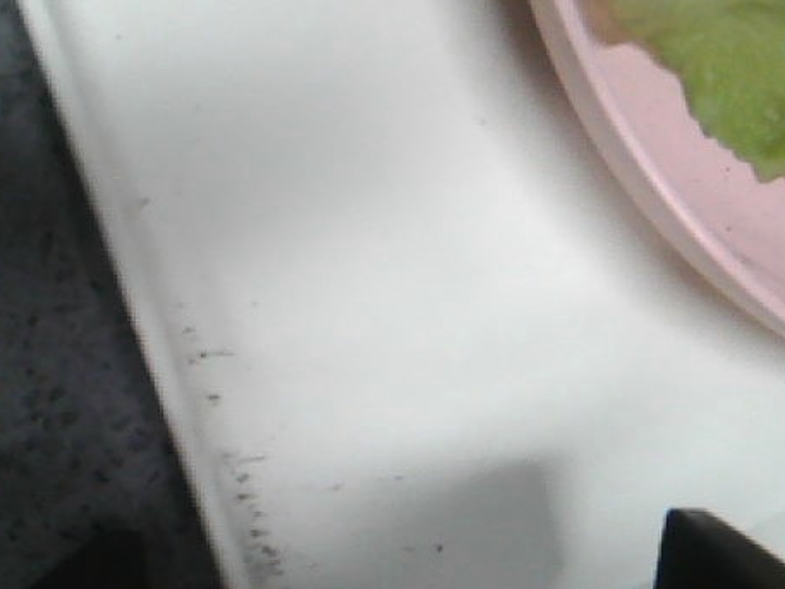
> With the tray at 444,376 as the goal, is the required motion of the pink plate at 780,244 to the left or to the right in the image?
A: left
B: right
A
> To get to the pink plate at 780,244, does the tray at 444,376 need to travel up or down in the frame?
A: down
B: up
B
